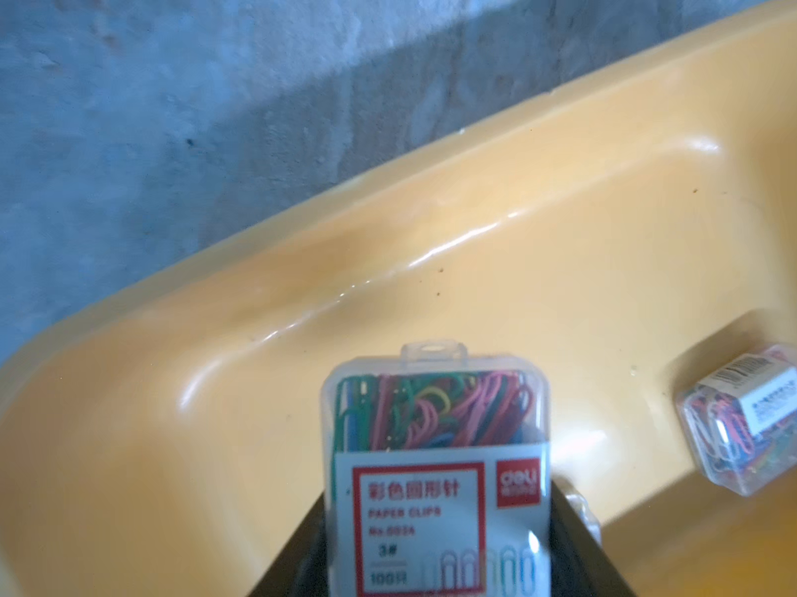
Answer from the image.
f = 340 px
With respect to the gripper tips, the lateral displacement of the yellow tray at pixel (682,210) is 5.3 in right.
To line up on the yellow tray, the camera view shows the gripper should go up.
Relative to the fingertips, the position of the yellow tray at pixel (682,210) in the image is higher.
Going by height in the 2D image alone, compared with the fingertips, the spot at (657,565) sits lower.
